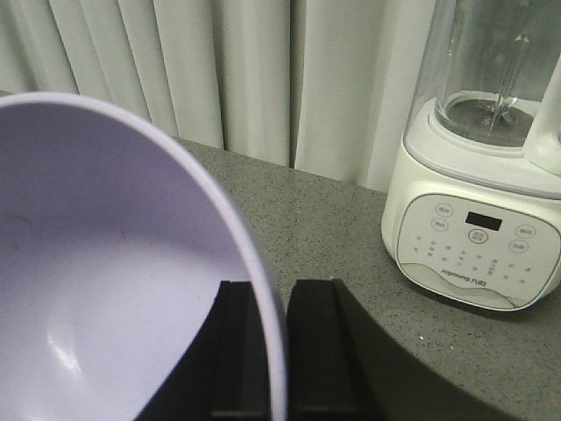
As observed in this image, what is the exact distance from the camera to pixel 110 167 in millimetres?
127

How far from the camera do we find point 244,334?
85 mm

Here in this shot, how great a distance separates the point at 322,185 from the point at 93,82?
0.491 meters

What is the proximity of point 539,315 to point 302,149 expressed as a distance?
0.391m

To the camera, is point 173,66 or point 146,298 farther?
point 173,66

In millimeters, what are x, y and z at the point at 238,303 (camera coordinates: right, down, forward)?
(-10, 24, 97)

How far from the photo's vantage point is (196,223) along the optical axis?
0.130 metres

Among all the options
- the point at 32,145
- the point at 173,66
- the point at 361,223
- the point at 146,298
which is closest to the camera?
the point at 32,145

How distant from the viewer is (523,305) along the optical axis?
45.2 centimetres

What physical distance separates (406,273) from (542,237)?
0.143 m

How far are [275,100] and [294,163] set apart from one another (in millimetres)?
112

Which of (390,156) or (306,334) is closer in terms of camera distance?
(306,334)

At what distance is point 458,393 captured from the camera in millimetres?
67

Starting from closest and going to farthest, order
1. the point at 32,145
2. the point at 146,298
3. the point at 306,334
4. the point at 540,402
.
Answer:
the point at 306,334 < the point at 32,145 < the point at 146,298 < the point at 540,402

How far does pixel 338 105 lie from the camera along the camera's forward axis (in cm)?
63.6

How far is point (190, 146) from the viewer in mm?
792

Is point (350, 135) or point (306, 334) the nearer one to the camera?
point (306, 334)

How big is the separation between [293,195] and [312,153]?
79 millimetres

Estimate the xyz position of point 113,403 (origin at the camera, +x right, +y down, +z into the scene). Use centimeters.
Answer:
(-5.5, 6.8, 14.2)

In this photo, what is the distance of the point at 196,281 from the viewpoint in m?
0.141

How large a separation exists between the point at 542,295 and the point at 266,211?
1.168ft

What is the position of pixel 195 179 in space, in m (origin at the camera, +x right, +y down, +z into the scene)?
(-0.020, -0.004, 0.099)

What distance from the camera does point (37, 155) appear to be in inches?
4.97
